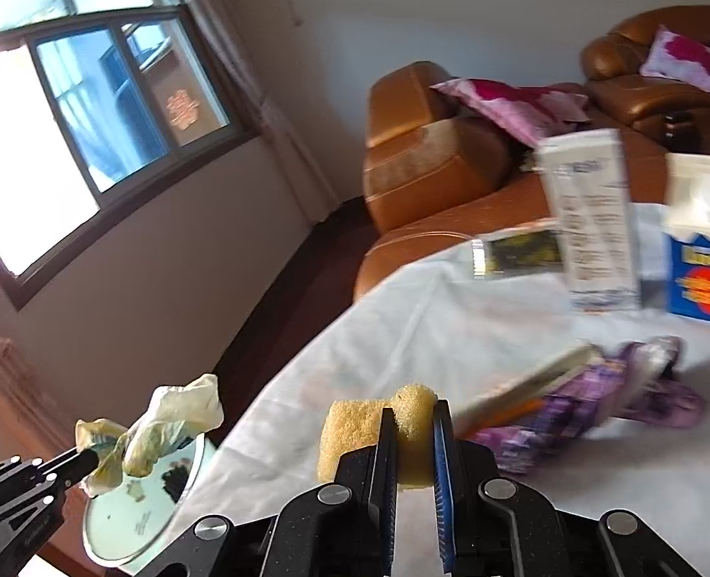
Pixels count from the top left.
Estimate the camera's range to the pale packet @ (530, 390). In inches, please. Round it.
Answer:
9 inches
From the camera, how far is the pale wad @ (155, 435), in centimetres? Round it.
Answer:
22 centimetres
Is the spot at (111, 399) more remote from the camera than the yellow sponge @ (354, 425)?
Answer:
Yes
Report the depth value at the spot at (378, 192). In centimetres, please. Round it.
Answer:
122 centimetres
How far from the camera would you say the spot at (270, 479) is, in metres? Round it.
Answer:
0.27 metres
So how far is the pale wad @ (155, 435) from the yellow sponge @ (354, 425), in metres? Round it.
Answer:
0.17 metres
